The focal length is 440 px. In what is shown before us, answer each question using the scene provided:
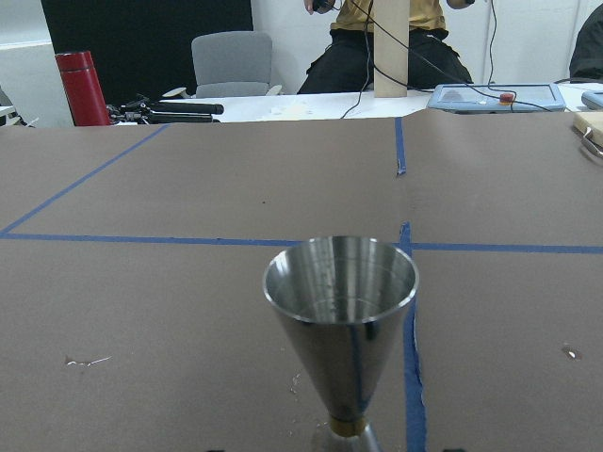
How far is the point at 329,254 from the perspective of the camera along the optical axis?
15.5cm

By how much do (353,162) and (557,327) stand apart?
32.7 centimetres

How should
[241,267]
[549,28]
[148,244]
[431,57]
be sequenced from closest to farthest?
[241,267] → [148,244] → [431,57] → [549,28]

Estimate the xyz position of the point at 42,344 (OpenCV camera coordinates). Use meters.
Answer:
(-0.175, 0.078, 0.295)

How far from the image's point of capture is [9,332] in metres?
0.31

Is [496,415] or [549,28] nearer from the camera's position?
[496,415]

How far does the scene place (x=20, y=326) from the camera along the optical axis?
0.31m

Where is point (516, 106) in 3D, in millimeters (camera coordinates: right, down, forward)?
(479, -272, 976)

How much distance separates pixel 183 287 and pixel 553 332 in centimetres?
25.7

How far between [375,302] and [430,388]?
0.12 meters

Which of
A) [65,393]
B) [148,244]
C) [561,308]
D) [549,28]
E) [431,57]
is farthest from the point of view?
[549,28]

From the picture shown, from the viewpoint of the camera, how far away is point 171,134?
72.6 cm

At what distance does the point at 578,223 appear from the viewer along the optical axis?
378 millimetres

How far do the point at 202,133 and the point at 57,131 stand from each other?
0.30 meters

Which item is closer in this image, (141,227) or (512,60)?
(141,227)

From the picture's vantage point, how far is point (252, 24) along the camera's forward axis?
2.38 meters

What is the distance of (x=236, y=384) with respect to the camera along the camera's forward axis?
9.92 inches

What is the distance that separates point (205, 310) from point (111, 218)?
8.09 inches

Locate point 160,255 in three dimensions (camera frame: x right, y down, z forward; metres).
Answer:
(-0.124, 0.024, 0.384)

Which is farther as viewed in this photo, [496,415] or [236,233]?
[236,233]

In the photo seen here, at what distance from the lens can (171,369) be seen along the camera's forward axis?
0.27 meters

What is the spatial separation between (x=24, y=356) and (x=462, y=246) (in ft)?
1.08

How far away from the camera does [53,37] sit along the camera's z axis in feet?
8.04
